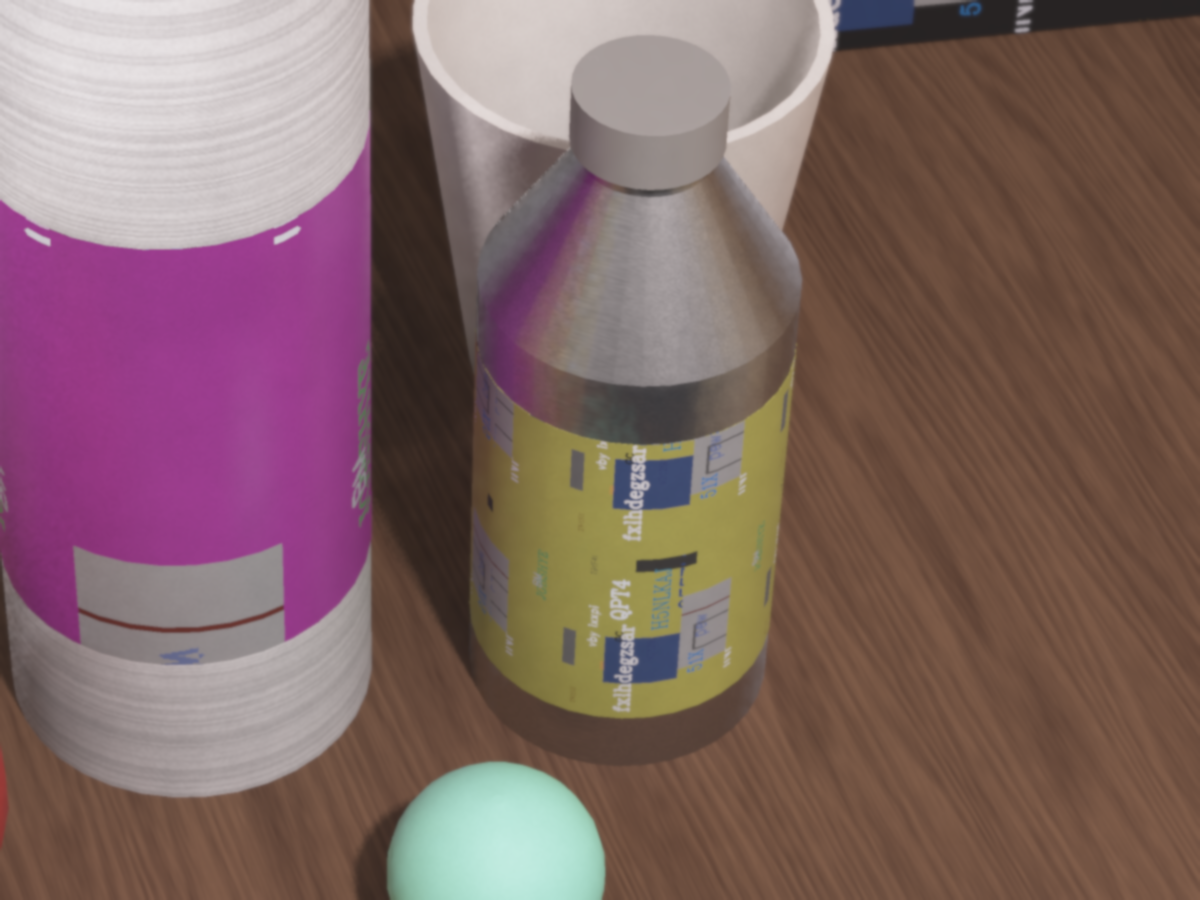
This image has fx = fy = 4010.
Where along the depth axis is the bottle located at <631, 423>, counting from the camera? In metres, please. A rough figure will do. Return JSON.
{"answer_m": 0.77}
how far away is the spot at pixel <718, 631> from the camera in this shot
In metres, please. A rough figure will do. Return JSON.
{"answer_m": 0.82}
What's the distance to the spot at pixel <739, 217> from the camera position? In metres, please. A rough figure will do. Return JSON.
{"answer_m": 0.76}
